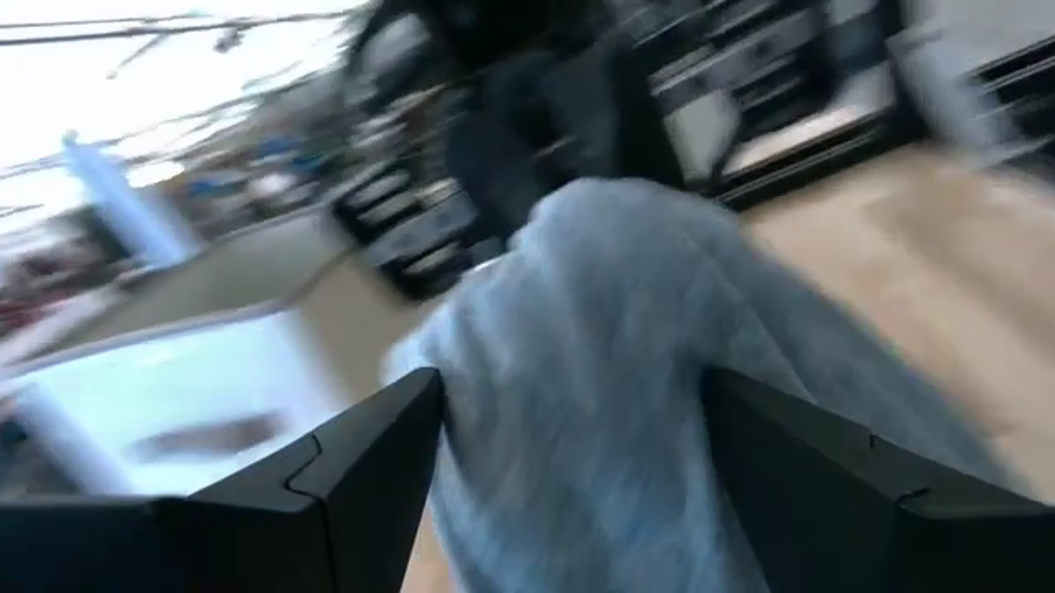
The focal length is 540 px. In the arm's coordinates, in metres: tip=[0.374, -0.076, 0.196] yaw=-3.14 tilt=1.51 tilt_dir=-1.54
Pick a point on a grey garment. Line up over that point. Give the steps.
Grey garment: pixel (627, 345)
Where the gripper would land: (580, 394)
Gap right in the image: about 0.013 m
Gap up in the image: about -0.001 m
Image right, in the arm's axes = (cos(yaw), sin(yaw)) = (cos(-3.14), sin(-3.14)) = (-1.000, -0.002)
Image up, in the arm's axes = (-sin(yaw), cos(yaw)) = (0.002, -1.000)
Move = gap right * image right + gap up * image up = 0.013 * (-1.000, -0.002) + (-0.001) * (0.002, -1.000) = (-0.013, 0.001) m
Goal = tip + move = (0.374, -0.076) + (-0.013, 0.001) = (0.361, -0.075) m
Length of the move = sqrt((-0.013)^2 + 0.001^2) = 0.013 m
Lined up already (within 0.02 m)? 0.013 < 0.02, so yes
